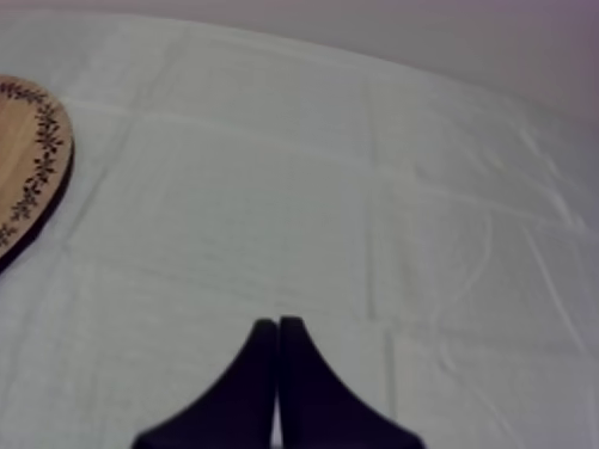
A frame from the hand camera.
Quick one: the surface at column 393, row 196 or the surface at column 11, row 422, which is farther out from the camera? surface at column 393, row 196
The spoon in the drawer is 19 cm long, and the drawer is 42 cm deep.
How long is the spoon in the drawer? The spoon is 19 cm long.
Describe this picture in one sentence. A dark gripper points over a pale, creased covering, with part of a round wooden item with a dark leafy border at the left edge.
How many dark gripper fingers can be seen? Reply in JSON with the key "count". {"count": 2}
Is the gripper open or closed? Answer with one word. Closed
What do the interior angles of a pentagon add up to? 540 degrees
